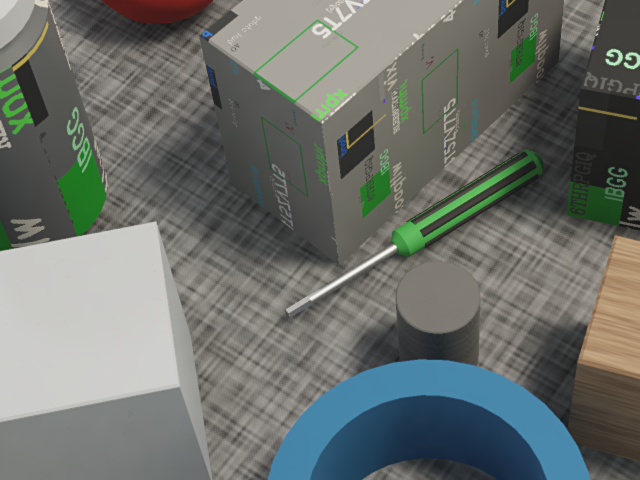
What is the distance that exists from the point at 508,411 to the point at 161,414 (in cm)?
11.1

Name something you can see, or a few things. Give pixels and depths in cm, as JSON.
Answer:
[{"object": "screwdriver", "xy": [442, 218], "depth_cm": 55.7}]

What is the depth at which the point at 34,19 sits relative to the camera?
49.3cm

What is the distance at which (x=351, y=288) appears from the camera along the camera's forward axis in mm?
557

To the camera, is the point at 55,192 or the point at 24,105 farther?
the point at 55,192

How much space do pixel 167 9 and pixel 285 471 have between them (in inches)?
8.94

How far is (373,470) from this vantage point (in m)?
0.51

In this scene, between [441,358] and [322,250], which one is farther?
[322,250]

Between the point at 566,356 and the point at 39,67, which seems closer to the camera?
the point at 39,67

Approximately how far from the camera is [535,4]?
56.0cm

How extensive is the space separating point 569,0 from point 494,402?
225mm

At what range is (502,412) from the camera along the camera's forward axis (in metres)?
0.47

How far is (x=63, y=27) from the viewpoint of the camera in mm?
642

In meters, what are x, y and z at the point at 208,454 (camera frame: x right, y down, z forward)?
(-0.040, 0.076, 0.522)

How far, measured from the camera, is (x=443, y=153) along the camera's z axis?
1.886 ft

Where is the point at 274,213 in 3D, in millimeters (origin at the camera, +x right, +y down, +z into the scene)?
(-18, -10, 576)

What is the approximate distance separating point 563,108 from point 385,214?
0.09 meters

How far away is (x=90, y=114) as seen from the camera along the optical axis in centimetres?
61.4
